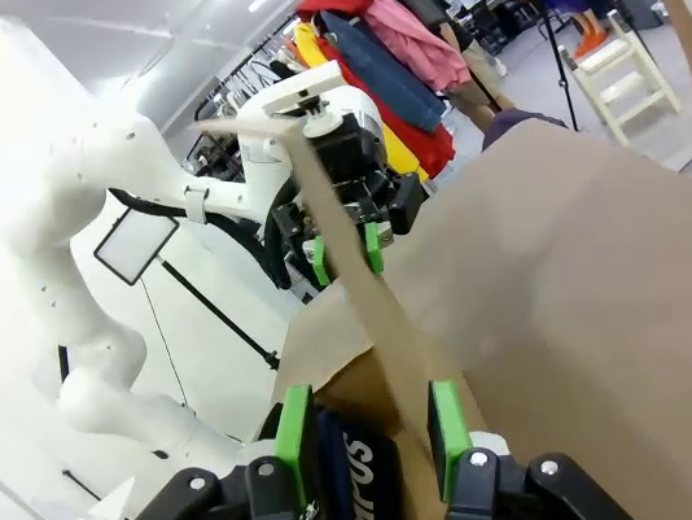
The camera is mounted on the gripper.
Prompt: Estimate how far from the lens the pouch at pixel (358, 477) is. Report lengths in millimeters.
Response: 312

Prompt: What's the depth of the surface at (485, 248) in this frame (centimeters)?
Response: 54.4

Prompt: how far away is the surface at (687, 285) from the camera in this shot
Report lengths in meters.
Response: 0.268

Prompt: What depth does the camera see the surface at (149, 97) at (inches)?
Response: 176.0

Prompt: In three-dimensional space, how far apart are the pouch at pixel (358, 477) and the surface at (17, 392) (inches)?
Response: 84.2

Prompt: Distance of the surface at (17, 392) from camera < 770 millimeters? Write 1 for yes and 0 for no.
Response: 0

